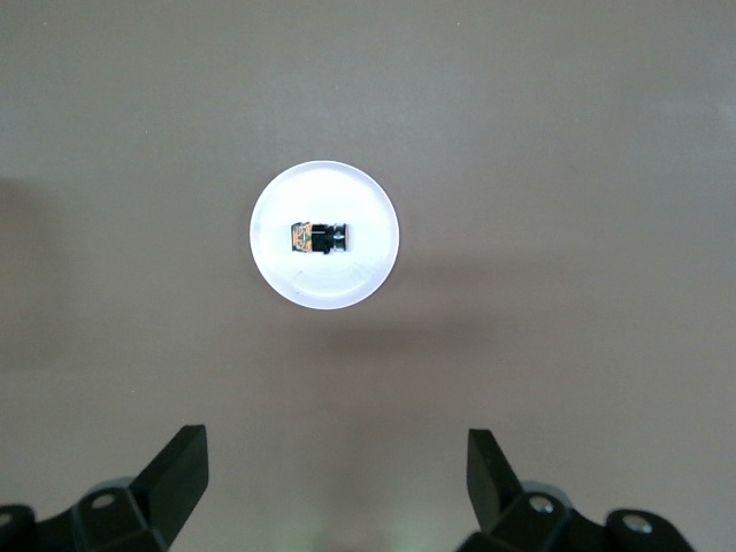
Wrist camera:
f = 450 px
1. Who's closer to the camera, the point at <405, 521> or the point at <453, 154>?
the point at <453, 154>
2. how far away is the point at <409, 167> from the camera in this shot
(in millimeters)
~553 mm
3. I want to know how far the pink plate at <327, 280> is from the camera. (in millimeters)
~582 mm
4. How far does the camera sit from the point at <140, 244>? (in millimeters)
~573 mm
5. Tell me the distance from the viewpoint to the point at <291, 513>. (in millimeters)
~644 mm
